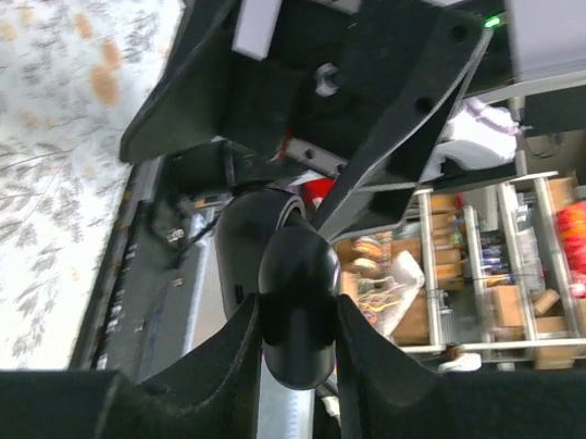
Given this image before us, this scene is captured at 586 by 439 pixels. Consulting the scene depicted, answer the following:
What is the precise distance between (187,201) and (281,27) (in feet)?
1.122

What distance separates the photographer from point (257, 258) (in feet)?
0.475

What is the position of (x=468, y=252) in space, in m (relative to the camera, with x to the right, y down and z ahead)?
(1.503, 0.286, 3.948)

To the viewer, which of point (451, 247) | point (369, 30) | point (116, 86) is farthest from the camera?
point (451, 247)

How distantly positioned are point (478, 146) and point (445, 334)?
3.598 meters

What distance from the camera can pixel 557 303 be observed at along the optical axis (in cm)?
364.3

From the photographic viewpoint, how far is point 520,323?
3575 mm

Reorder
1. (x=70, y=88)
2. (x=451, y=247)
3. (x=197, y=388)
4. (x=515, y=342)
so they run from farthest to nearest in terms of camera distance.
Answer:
(x=451, y=247)
(x=515, y=342)
(x=70, y=88)
(x=197, y=388)

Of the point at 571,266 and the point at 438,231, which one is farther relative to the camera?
the point at 438,231

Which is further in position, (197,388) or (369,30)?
(369,30)

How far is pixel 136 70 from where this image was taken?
0.529 meters

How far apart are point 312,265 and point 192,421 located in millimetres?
81

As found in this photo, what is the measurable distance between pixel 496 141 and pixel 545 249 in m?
3.831

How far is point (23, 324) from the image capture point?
0.348m

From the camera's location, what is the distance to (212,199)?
0.594 metres

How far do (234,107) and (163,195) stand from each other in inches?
11.18

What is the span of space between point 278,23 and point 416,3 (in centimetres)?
7.4

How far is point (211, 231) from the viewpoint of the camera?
621 mm

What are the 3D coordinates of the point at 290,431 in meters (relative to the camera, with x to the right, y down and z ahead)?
(-0.004, 0.366, 0.787)

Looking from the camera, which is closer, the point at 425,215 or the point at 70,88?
the point at 70,88

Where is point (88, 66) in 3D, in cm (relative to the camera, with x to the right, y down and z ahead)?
(-19.5, -14.5, 45.7)

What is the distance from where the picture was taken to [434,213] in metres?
4.221

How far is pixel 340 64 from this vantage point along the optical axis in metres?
0.233
